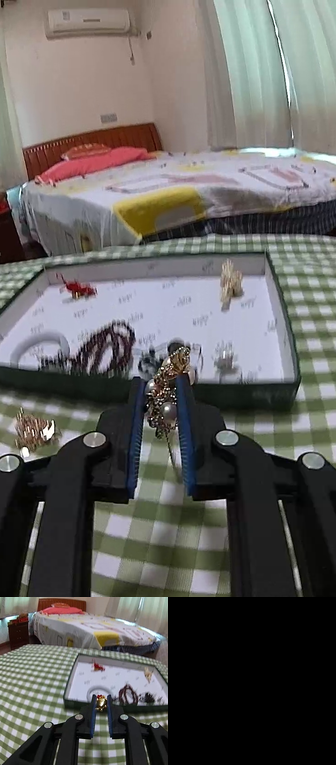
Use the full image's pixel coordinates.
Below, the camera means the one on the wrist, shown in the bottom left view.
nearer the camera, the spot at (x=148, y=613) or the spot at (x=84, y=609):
the spot at (x=148, y=613)
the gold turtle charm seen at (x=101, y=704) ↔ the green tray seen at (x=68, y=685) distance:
14.1 cm
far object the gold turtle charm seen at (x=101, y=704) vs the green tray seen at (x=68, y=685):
the green tray
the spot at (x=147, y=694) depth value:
25.4 cm
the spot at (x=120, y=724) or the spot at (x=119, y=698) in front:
the spot at (x=120, y=724)
